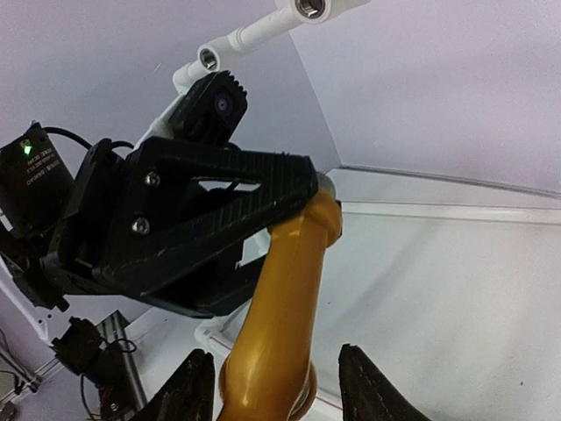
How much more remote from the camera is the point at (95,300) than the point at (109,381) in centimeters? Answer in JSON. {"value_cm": 17.0}
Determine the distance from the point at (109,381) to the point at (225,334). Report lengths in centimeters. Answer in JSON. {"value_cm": 23.8}
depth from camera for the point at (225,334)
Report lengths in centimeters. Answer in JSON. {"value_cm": 47.5}
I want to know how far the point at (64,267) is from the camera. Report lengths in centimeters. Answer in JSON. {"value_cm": 10.2}
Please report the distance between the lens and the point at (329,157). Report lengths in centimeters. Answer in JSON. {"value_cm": 91.2}
